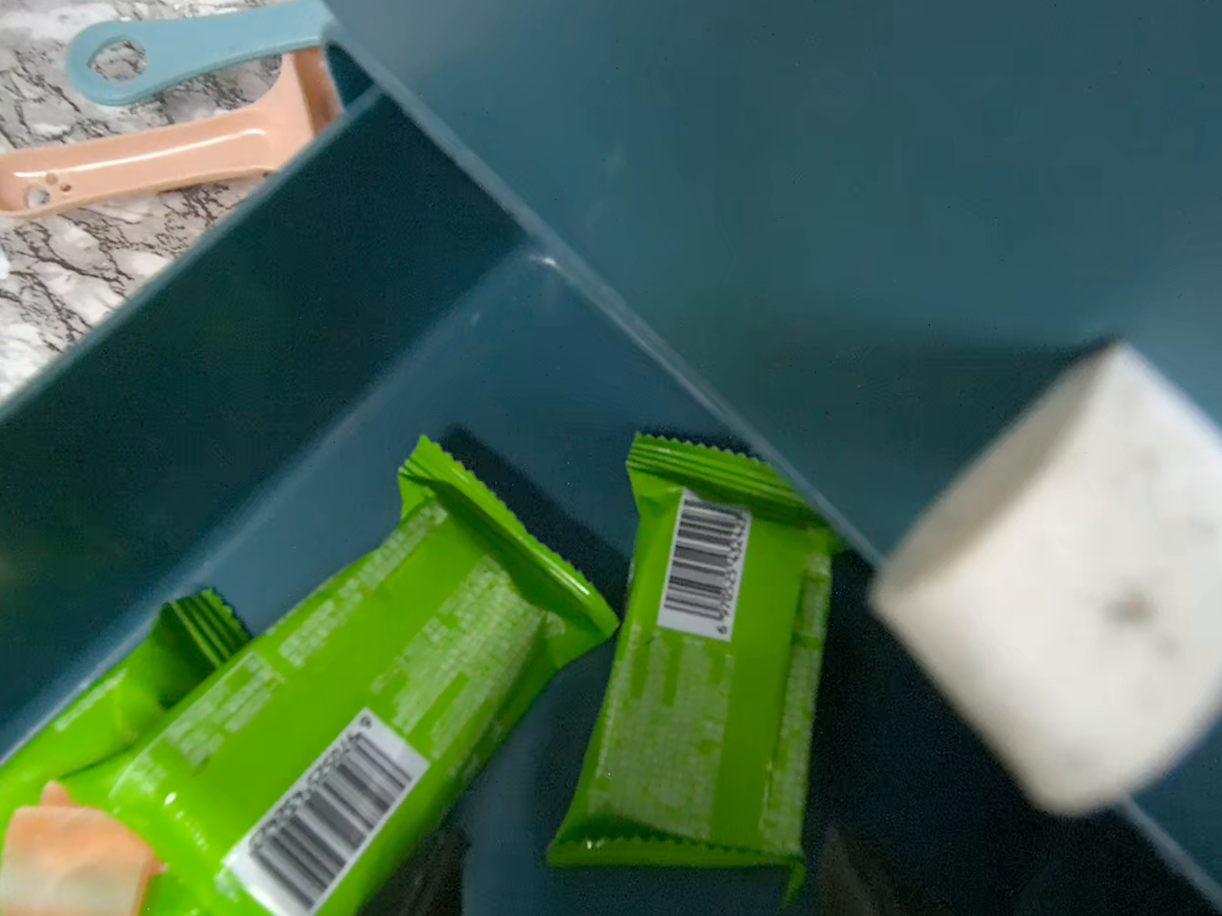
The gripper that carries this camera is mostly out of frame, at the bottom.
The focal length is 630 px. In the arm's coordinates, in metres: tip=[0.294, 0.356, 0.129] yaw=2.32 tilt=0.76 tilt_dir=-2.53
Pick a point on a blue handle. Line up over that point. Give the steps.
Blue handle: at (190, 48)
Where the gripper would land: (622, 855)
Offset right in the picture ≈ -0.145 m
Offset up in the picture ≈ 0.225 m
Picture right, in the arm's axes = (cos(yaw), sin(yaw)) = (cos(2.32), sin(2.32)) = (-0.681, 0.732)
Picture up, in the arm's axes = (-sin(yaw), cos(yaw)) = (-0.732, -0.681)
Move = offset right × picture right + offset up × picture up = -0.145 × (-0.681, 0.732) + 0.225 × (-0.732, -0.681) = (-0.066, -0.259) m
Goal = tip + move = (0.294, 0.356) + (-0.066, -0.259) = (0.228, 0.097) m
Distance to move = √((-0.066)² + (-0.259)²) = 0.267 m
Already lined up (within 0.02 m)? 0.267 ≥ 0.02, so no
